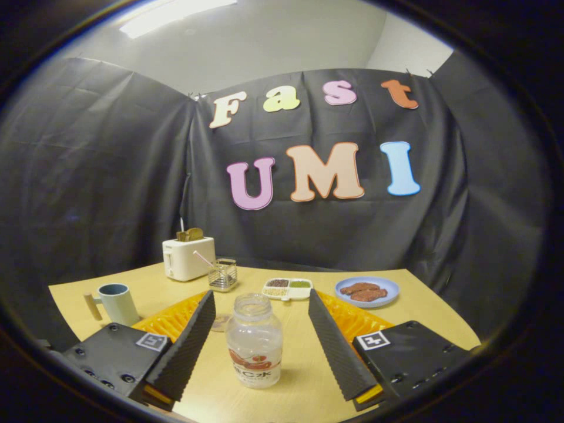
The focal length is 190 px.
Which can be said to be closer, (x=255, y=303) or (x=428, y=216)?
(x=255, y=303)

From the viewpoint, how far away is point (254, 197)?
3.511 ft

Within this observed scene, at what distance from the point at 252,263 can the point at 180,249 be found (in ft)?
1.690

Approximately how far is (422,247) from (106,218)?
1.676 meters

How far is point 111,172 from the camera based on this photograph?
0.777 metres

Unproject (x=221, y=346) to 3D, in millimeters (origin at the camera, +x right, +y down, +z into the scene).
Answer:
(-115, 308, 278)

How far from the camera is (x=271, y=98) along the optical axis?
106.1cm

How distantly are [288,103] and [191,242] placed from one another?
1042 mm

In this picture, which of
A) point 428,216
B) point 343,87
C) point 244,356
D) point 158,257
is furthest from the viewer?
point 158,257

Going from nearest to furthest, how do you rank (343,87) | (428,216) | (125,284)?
(125,284)
(428,216)
(343,87)

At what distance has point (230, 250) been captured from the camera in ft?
3.699

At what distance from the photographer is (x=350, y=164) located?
87.1 centimetres

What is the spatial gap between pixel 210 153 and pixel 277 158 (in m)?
0.529

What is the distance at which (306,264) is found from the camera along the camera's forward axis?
952 mm

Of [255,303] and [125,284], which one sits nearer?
[255,303]

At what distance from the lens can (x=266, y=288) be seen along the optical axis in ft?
1.938

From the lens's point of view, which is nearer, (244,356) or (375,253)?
(244,356)

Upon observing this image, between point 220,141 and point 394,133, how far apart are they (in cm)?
107.5

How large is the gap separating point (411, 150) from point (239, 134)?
1.005 m

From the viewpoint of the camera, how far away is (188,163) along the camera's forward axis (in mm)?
1301

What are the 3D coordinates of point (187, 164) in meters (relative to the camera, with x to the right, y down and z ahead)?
(-0.708, -0.416, 1.302)

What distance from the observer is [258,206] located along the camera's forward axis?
1.056 metres

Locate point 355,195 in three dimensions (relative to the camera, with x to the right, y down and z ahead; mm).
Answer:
(348, -89, 861)
